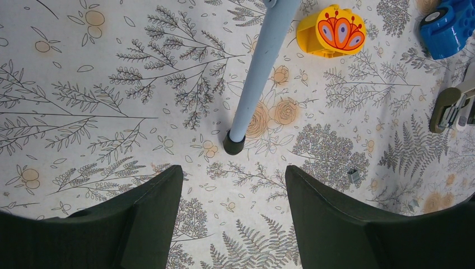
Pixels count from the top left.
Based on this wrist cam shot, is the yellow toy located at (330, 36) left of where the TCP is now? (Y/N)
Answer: N
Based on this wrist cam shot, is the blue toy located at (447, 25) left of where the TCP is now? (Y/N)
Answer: N
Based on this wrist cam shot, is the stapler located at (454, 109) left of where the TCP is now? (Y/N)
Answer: N
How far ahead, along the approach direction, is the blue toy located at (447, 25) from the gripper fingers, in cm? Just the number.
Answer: 20.7
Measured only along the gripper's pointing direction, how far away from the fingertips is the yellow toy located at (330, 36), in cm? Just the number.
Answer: 14.0
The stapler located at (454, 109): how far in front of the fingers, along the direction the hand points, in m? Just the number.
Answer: 0.168
